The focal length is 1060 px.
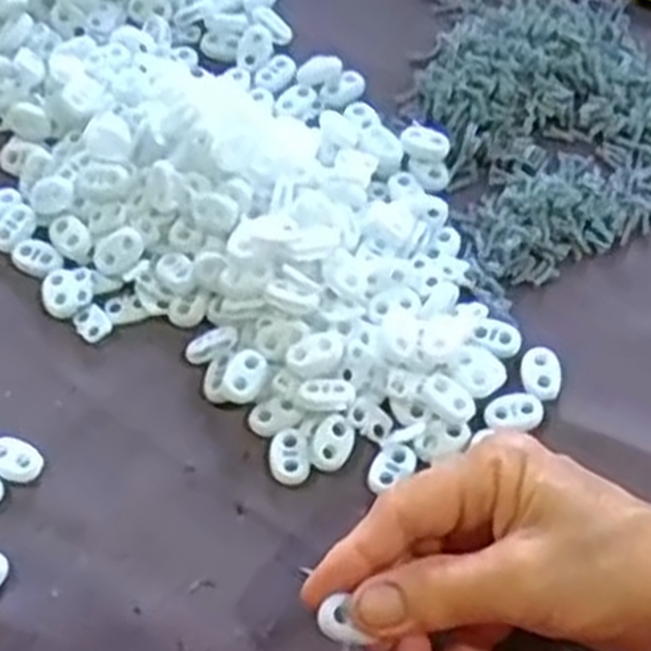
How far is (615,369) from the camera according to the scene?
42.1 centimetres

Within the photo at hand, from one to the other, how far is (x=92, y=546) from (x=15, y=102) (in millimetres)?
224

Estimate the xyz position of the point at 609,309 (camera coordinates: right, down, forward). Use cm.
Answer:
(11.9, -0.7, 43.9)

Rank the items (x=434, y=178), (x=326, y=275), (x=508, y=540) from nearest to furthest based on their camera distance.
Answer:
(x=508, y=540) → (x=326, y=275) → (x=434, y=178)

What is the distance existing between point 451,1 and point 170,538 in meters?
0.308

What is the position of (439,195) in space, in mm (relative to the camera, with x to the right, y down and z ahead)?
(50, -56, 471)

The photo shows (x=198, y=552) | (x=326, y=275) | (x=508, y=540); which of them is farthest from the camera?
(x=326, y=275)

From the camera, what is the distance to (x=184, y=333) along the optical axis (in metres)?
0.442

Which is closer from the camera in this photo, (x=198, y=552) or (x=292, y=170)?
(x=198, y=552)

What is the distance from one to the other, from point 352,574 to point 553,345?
5.76 inches

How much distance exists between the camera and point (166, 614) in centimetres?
37.8

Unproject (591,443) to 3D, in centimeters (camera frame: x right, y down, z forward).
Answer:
(10.3, 4.5, 40.3)

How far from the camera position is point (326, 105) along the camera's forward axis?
0.506 m

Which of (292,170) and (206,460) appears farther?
(292,170)

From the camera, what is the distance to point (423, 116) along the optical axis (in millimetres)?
495

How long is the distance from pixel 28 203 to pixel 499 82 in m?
0.214

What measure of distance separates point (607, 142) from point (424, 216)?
0.096 metres

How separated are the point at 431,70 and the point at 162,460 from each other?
0.222 metres

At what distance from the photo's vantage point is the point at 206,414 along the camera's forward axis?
41.9cm

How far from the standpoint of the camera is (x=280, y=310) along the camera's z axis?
427 millimetres

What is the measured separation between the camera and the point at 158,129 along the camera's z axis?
0.477 meters

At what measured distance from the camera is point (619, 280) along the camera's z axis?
447mm

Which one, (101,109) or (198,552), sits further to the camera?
(101,109)
